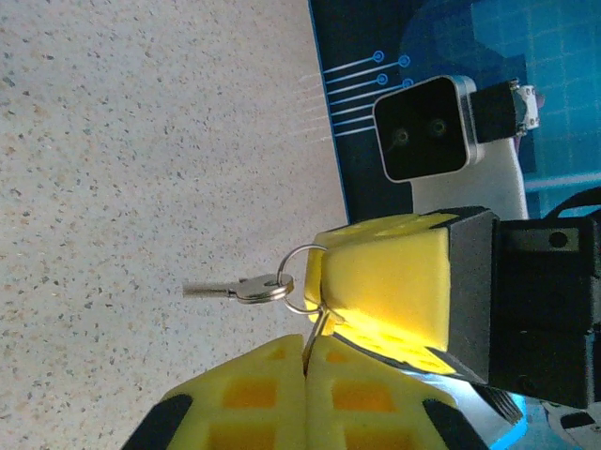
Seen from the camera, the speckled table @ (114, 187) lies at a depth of 21.3 centimeters.
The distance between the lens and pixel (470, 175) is 16.9 centimeters.
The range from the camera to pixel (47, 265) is 17.4 centimeters.
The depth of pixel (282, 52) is 46.4 centimeters.
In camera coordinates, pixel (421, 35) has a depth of 56.7 centimeters.
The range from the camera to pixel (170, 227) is 25.1 centimeters.
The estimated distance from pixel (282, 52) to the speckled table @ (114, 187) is 33.1 centimeters.
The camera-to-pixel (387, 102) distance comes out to 17.2 centimeters.
